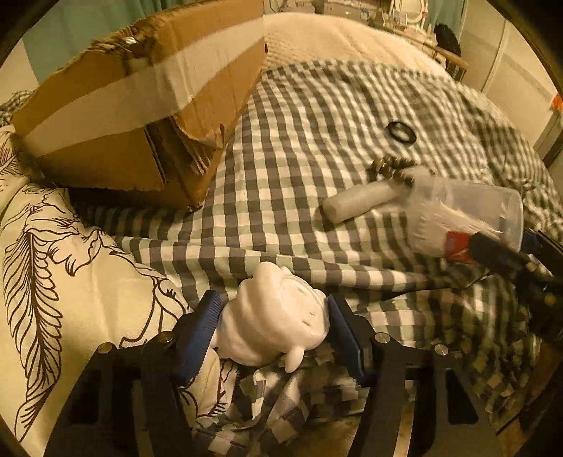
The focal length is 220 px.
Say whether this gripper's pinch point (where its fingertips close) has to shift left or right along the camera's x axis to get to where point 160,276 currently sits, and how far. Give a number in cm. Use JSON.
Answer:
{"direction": "left", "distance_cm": 7.1}

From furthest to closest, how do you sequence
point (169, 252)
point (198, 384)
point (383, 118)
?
point (383, 118) > point (169, 252) > point (198, 384)

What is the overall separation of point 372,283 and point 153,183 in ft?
0.50

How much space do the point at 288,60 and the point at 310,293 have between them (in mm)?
348

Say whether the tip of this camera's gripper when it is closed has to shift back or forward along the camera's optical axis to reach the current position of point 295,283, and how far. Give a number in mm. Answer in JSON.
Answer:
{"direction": "back", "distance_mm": 26}

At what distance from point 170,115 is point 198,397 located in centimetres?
13.9

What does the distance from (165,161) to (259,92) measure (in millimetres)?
201

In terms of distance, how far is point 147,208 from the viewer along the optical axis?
164mm

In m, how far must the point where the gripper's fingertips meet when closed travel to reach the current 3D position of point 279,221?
0.06

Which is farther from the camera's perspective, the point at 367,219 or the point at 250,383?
the point at 367,219

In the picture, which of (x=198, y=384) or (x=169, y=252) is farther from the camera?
(x=169, y=252)

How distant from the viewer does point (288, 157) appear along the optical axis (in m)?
0.19

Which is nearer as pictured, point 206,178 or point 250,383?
point 250,383

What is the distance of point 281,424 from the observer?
82 mm

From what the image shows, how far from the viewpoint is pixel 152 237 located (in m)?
0.15

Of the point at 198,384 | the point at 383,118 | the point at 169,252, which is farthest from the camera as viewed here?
the point at 383,118

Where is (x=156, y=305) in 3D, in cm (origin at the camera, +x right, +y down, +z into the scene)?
(-6.2, 3.4, 9.8)

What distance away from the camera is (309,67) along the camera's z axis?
0.803 ft

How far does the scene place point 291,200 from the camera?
0.17 meters

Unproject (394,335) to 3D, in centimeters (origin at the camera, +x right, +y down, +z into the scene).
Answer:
(7.0, 5.6, 10.5)

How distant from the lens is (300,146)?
195 millimetres

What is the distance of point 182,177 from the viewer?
129mm

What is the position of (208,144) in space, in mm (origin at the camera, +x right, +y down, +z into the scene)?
(-41, -59, 120)

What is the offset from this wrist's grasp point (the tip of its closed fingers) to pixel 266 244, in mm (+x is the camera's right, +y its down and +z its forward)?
(-6, -32, 25)

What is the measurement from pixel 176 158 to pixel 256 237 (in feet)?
0.26

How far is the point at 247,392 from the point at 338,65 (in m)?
0.39

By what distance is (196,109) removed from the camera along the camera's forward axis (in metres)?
0.10
